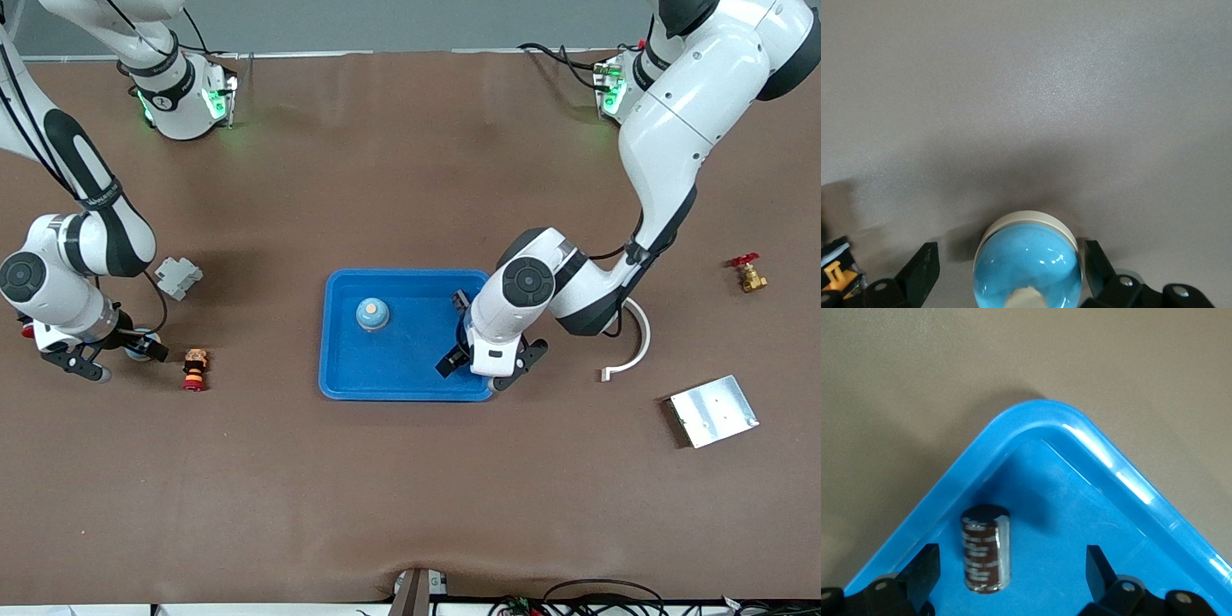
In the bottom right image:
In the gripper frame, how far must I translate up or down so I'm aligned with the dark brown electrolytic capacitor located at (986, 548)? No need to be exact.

2 cm up.

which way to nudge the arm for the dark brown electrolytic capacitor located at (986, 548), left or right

Left.

